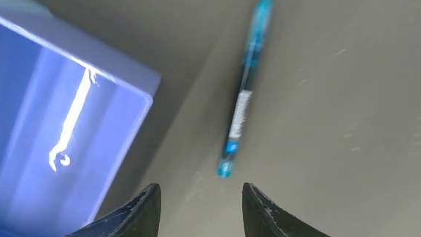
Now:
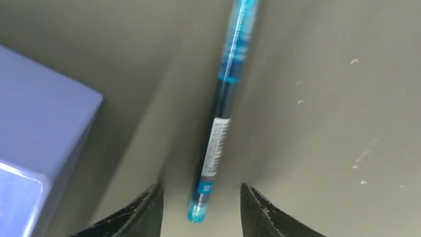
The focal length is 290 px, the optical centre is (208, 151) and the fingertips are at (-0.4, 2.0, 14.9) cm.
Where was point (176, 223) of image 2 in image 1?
[208, 178]
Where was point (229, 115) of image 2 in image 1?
[251, 89]
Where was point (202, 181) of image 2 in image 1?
[230, 141]
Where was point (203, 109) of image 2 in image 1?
[231, 85]
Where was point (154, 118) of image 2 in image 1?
[196, 91]
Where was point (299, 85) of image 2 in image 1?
[301, 69]
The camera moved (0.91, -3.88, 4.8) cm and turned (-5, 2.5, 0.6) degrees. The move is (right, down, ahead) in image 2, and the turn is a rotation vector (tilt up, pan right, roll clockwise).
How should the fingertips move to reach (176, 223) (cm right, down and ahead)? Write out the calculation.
Match in image 1: (208, 178)
Lens distortion: small
Corrected for the turn = (208, 178) rotated by (5, -2.5, -0.6) degrees = (196, 153)
Parallax in y = 153 - 223 = -70 px
Pixels from centre = 153 - 151 = 2 px
Depth = (focal length * move down - pixels from centre * move ahead) / parallax = (290 * (-3.88) - 2 * 4.8) / (-70) = (-1125.2 - 9.6) / (-70) = -1134.8 / (-70) = 16.2 cm
Right of the camera = (x - centre x) * depth / focal length = (176 - 208) * 16.2 / 290 = -1.8 cm
Down from the camera = (y - centre y) * depth / focal length = (223 - 151) * 16.2 / 290 = 4.0 cm
Offset = (right, down, depth) - fingertips = (-1.8, 4.0, 16.2) - (-0.4, 2.0, 14.9) = (-1.4, 2.0, 1.3) cm
Is that point where the fingertips would close? no
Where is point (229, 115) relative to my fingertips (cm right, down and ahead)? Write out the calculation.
Match in image 1: (251, 89)
Lens distortion: small
Corrected for the turn = (251, 89) rotated by (5, -2.5, -0.6) degrees = (238, 62)
Parallax in y = 62 - 115 = -53 px
Pixels from centre = 62 - 151 = -89 px
Depth = (focal length * move down - pixels from centre * move ahead) / parallax = (290 * (-3.88) - (-89) * 4.8) / (-53) = (-1125.2 - (-427.2)) / (-53) = -698 / (-53) = 13.2 cm
Right of the camera = (x - centre x) * depth / focal length = (229 - 208) * 13.2 / 290 = 1.0 cm
Down from the camera = (y - centre y) * depth / focal length = (115 - 151) * 13.2 / 290 = -1.6 cm
Offset = (right, down, depth) - fingertips = (1.0, -1.6, 13.2) - (-0.4, 2.0, 14.9) = (1.4, -3.6, -1.7) cm
Is that point where the fingertips would close? no
